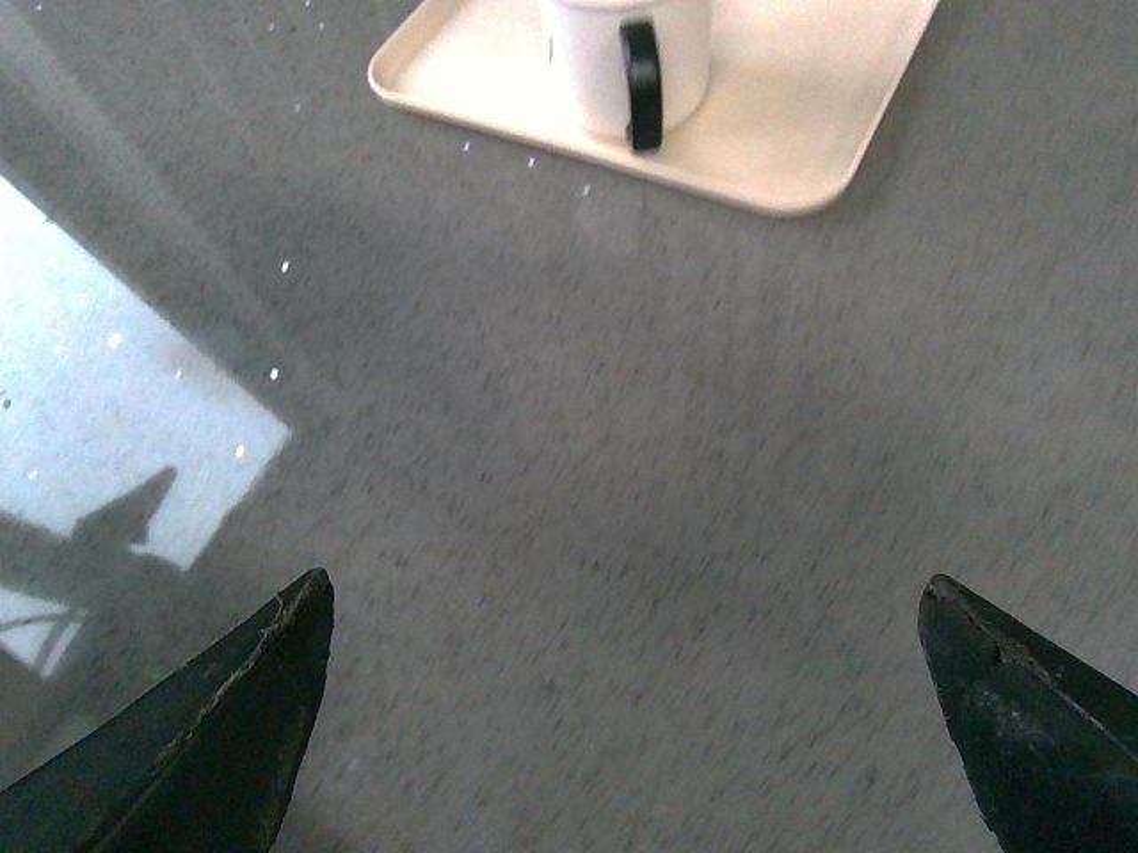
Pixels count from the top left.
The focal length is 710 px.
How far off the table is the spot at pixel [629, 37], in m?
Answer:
It's 0.077 metres up.
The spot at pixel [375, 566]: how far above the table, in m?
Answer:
It's 0.000 metres up.
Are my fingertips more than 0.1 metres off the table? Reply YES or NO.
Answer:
YES
